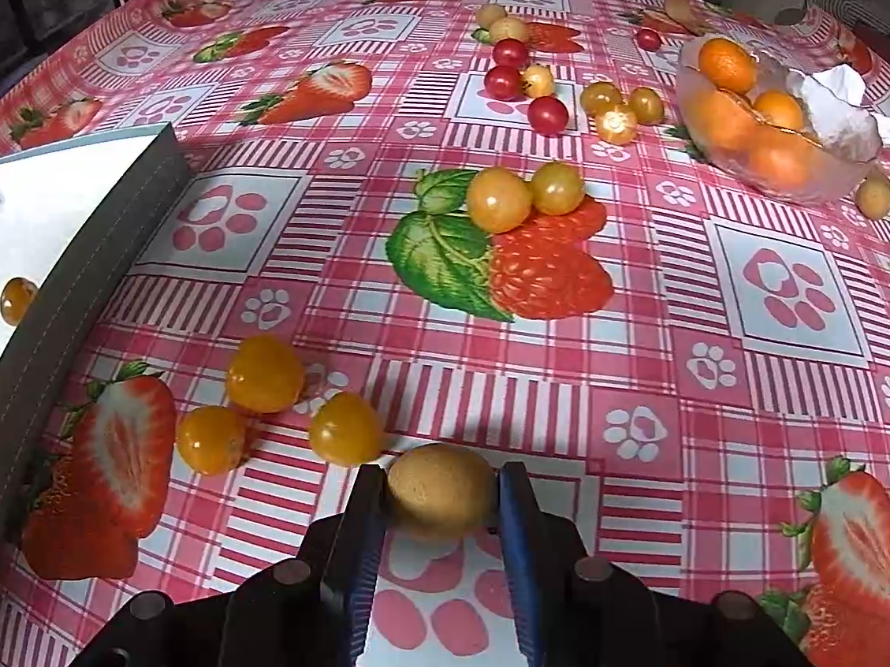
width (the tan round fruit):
2.5 centimeters.
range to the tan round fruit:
10.6 centimeters.
